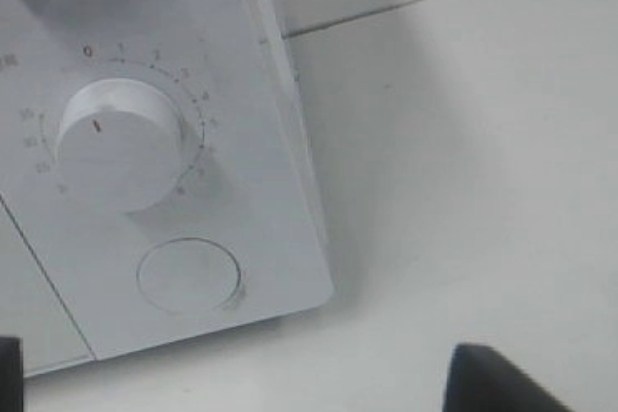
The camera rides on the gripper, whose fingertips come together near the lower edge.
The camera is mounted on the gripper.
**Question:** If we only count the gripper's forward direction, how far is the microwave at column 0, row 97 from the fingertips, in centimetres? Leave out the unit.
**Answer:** 13.8

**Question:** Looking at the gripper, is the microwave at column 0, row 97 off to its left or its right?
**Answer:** left

